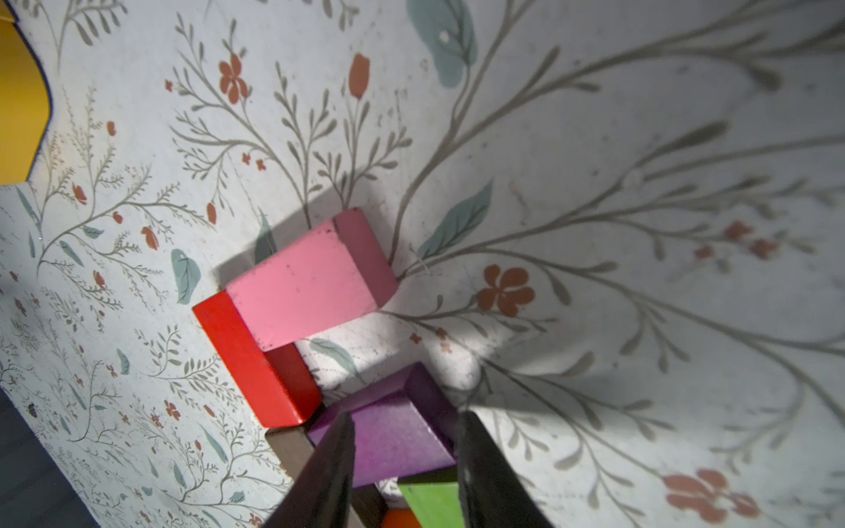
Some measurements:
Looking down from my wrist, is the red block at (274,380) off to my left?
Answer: yes
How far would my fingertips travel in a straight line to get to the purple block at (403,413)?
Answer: 0.5 cm
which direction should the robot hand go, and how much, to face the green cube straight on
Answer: right 0.6 cm, down 2.6 cm
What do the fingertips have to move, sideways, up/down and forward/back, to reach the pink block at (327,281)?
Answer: left 2.6 cm, up 4.2 cm, forward 1.5 cm
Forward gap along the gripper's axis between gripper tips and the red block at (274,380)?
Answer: 2.4 cm
